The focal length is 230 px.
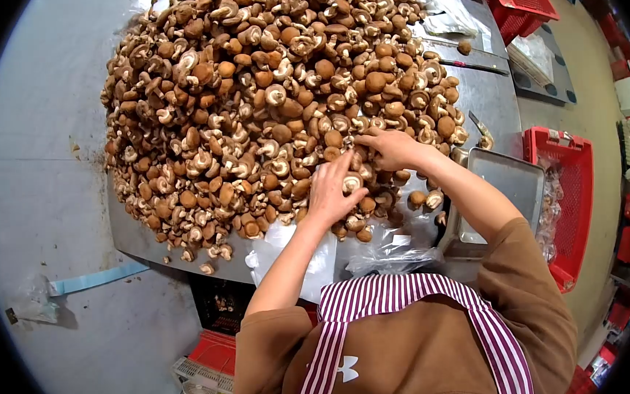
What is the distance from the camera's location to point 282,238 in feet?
2.006

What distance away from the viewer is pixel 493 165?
0.442 meters

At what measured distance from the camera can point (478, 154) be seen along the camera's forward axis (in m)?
0.478

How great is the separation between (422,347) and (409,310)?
6.9 cm

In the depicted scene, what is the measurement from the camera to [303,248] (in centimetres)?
42.6

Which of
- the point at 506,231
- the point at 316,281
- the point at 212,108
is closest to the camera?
the point at 506,231

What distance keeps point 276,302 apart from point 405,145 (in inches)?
14.68

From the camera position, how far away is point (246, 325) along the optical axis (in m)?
0.330

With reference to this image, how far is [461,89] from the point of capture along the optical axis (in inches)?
20.72

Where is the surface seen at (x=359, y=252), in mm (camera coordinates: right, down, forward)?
(125, 159, 620)

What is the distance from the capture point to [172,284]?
126.8 centimetres

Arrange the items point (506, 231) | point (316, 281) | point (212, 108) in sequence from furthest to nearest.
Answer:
point (316, 281) > point (212, 108) > point (506, 231)

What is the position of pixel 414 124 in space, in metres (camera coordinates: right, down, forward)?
(0.256, -0.185, 0.516)

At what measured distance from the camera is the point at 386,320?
0.261 metres

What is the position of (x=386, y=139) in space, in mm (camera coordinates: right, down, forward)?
(143, -113, 422)

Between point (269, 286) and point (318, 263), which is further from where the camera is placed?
point (318, 263)

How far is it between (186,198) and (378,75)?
0.603m

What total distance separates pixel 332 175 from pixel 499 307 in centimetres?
39.5

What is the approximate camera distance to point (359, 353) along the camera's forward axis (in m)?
0.221

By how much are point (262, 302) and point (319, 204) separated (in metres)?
0.221

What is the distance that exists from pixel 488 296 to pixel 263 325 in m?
0.358
